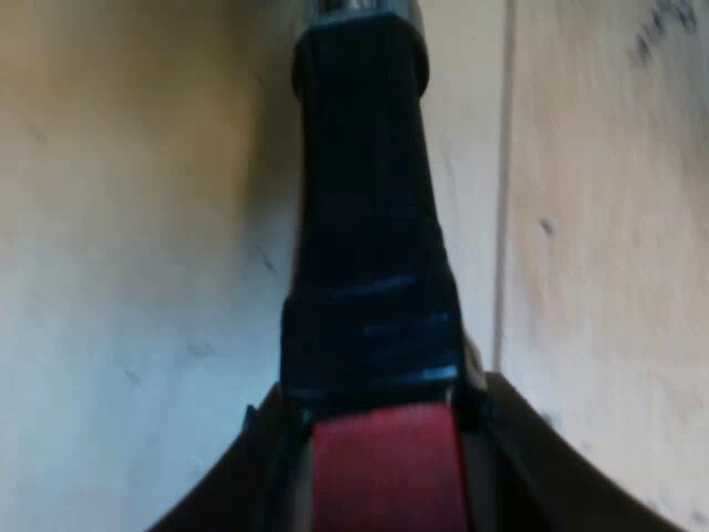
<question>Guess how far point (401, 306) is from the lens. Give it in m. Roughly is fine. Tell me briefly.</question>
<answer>Depth: 0.11 m.</answer>
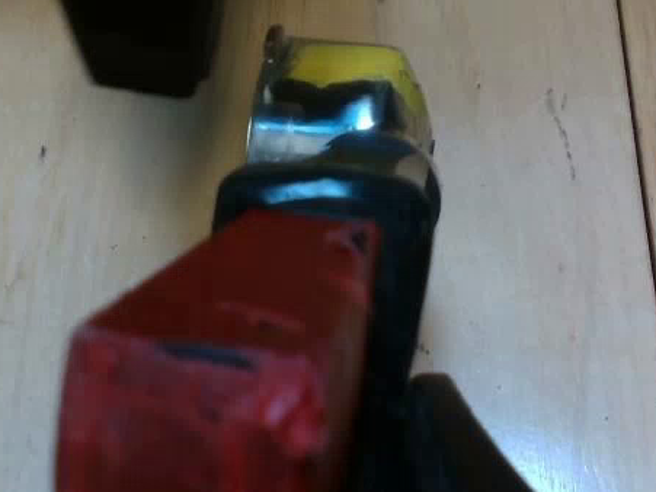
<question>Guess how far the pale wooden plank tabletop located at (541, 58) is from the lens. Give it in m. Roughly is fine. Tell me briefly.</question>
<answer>Depth: 0.26 m.</answer>
